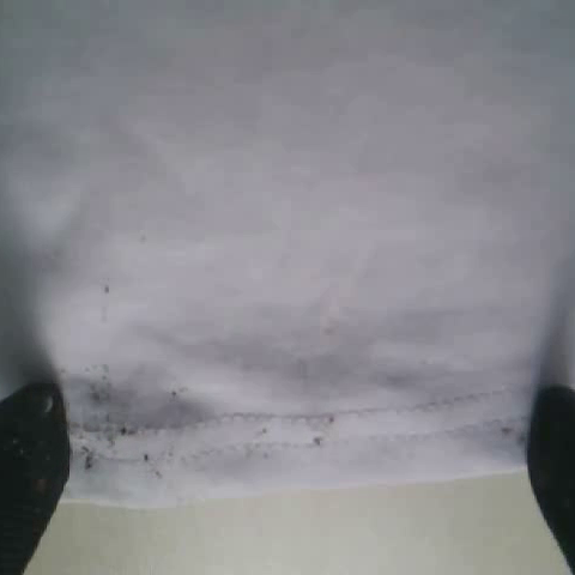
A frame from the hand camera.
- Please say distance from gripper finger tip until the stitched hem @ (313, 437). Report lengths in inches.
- 0.2 in
